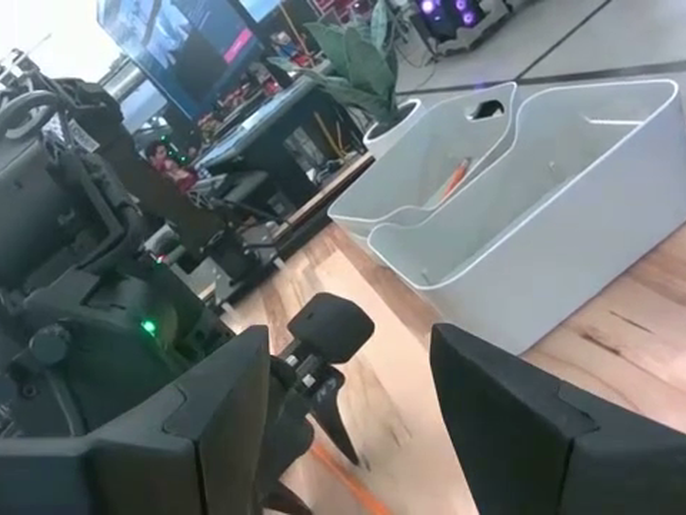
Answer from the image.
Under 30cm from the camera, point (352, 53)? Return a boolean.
False
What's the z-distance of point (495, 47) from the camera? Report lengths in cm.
395.1cm
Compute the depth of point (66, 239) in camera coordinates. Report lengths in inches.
7.9in
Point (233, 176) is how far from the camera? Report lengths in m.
1.139m
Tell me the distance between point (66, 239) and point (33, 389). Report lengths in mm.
69mm
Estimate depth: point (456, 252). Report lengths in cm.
41.0cm
